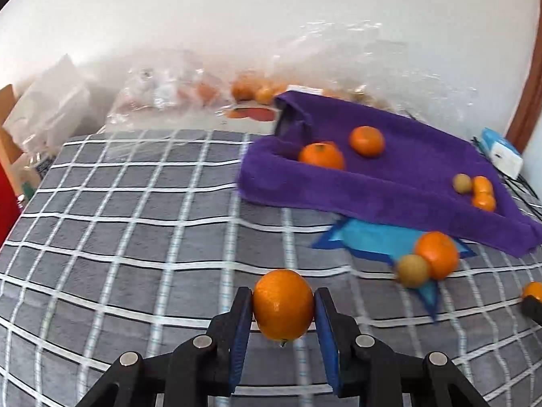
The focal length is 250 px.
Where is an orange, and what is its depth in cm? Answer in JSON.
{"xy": [283, 297], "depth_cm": 10.1}
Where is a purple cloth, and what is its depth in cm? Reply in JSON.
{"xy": [403, 187], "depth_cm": 18.6}
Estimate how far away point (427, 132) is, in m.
0.324
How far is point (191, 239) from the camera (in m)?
0.169
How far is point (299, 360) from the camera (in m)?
0.122
